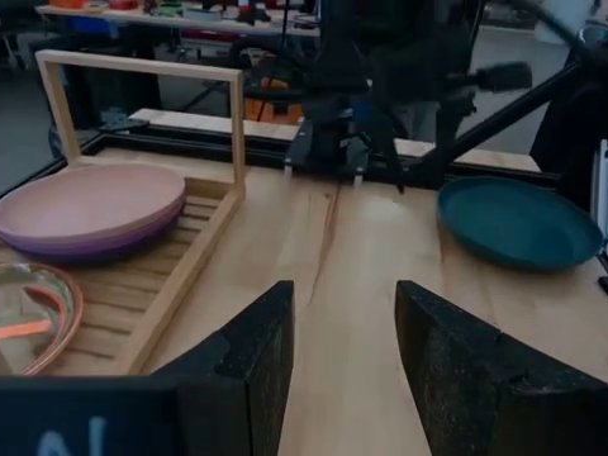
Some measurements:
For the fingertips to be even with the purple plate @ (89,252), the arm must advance 271 mm.
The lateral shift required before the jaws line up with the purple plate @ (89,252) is 231 mm left.
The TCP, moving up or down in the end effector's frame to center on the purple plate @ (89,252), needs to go 99 mm down.
